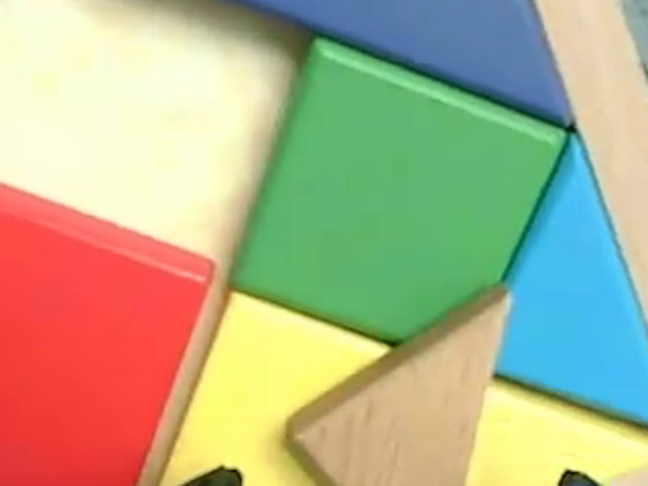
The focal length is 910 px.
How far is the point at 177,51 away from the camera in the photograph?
0.12 meters

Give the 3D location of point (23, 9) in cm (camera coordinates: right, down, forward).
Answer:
(-3.9, -3.0, 12.2)

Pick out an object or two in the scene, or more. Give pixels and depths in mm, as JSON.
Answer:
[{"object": "yellow triangle", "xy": [244, 426], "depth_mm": 131}, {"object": "wooden triangle", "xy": [407, 434], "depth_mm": 122}]

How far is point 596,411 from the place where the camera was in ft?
0.44

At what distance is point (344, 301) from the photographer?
126 mm

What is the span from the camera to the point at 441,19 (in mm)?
117

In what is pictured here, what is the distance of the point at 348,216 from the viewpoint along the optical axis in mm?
123

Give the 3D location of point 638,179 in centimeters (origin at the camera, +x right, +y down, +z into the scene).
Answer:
(4.1, -0.8, 12.3)

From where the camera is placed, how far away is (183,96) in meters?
0.13

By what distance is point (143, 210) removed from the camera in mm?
130

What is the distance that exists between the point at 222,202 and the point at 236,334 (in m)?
0.02

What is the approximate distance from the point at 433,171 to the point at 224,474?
0.158 feet

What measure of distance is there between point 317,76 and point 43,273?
46mm

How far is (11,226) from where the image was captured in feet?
0.41

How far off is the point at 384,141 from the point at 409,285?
20 mm
